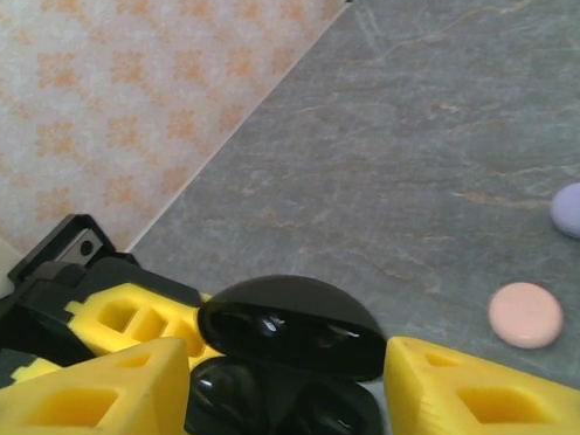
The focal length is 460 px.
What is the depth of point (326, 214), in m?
0.515
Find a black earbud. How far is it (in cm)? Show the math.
Position in the image: (227, 391)
Edges: (204, 408), (263, 398)
Size in the image = sqrt((263 - 204)^2 + (408 - 398)^2) = 60 px
True size ≈ 1.3 cm
Distance from the camera = focal length * true size / size in the image = 460 * 1.3 / 60 = 10.0 cm
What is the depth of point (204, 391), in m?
0.102
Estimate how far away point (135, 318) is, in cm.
13.3
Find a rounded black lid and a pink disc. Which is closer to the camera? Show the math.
Rounded black lid: pixel (299, 323), depth ≈ 10.6 cm
Pink disc: pixel (526, 317), depth ≈ 33.5 cm
Depths: 10.6 < 33.5
Closer to the camera: rounded black lid
